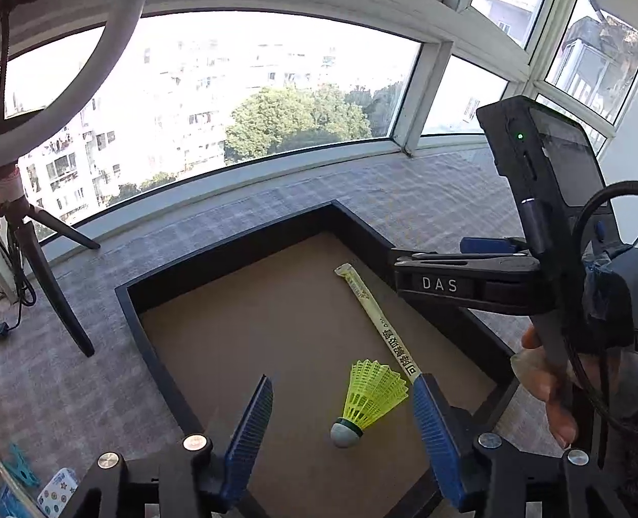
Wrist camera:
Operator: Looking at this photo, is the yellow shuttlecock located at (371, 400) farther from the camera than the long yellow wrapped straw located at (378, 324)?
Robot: No
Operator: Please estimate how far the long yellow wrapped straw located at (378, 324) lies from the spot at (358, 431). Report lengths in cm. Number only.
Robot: 13.8
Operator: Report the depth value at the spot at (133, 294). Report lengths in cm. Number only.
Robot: 29.9
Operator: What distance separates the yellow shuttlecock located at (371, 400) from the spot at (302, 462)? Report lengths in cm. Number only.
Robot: 8.5
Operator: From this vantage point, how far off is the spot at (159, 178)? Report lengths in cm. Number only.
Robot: 45.3
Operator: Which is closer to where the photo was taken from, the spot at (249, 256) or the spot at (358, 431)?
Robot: spot at (358, 431)
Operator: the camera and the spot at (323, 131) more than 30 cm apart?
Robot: Yes
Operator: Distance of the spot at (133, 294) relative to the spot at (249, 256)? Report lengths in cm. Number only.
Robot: 15.4
